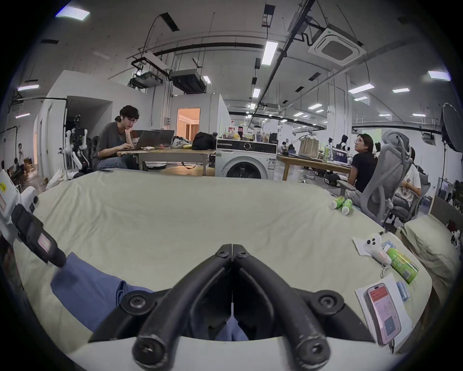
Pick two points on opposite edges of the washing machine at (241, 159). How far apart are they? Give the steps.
Real span ≈ 58.0 cm
Opposite edges: (215, 157), (275, 162)
Span in pixels = sqrt((275 - 215)^2 + (162 - 157)^2) = 60 px
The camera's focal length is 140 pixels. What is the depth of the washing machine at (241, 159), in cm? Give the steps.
Depth = focal length * real span / span in pixels = 140 * 58.0 / 60 = 135.3 cm
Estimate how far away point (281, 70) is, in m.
5.077
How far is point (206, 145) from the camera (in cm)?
121.7
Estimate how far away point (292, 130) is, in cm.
707.2
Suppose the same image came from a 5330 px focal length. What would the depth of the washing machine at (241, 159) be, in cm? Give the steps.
Depth = focal length * real span / span in pixels = 5330 * 58.0 / 60 = 5152.3 cm
